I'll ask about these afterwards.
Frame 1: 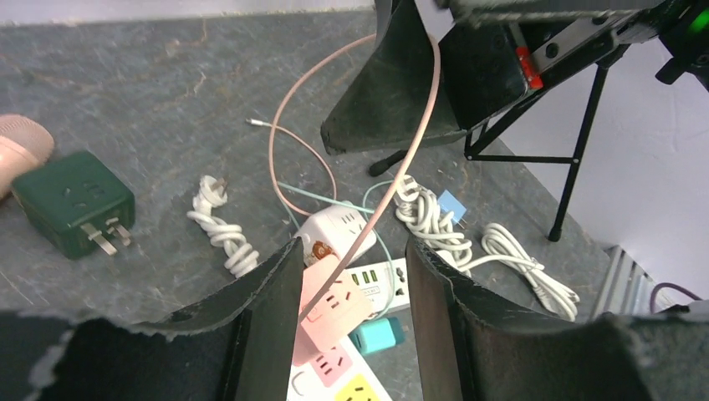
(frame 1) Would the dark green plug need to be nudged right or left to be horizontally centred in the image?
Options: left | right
right
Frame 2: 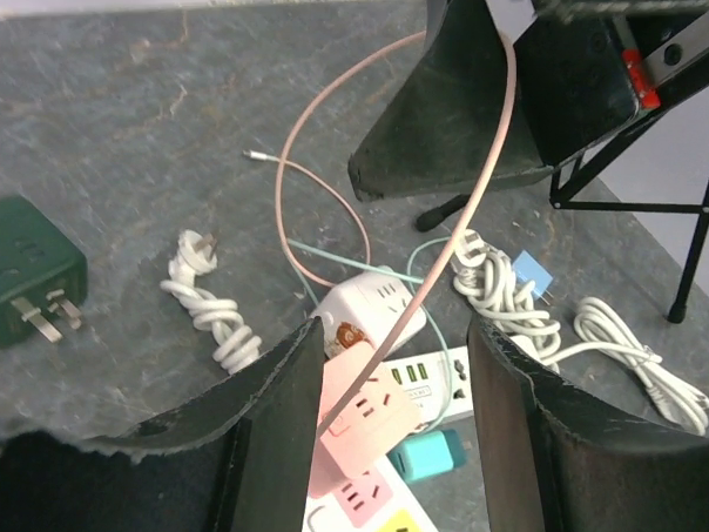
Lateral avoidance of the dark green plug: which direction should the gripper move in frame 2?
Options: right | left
right
